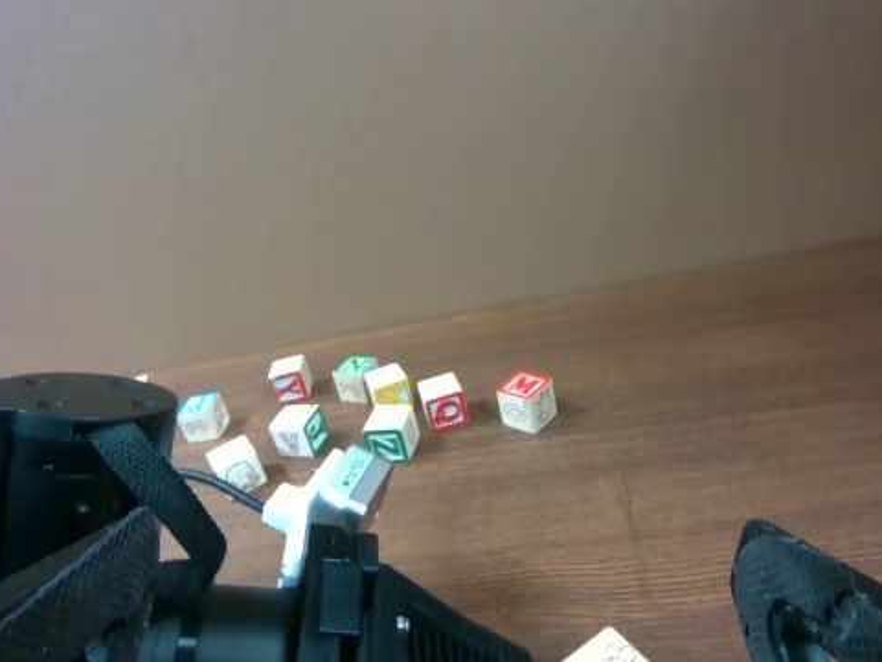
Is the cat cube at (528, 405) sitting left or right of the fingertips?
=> right
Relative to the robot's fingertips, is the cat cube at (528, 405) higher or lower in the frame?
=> higher
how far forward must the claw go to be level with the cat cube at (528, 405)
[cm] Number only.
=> 28.8
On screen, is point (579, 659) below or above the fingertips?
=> below
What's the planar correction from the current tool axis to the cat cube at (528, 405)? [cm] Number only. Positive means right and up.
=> 5.6, -15.1
